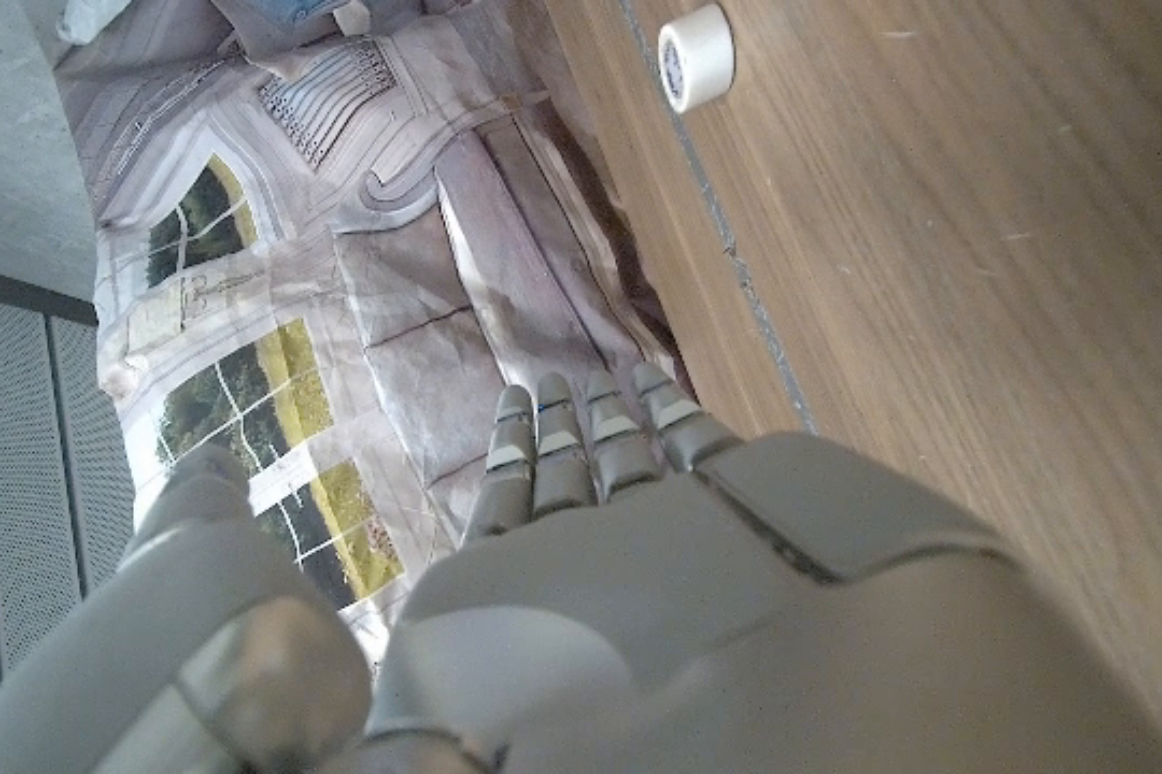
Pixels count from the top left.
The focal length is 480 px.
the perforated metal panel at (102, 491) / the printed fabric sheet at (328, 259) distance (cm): 113.2
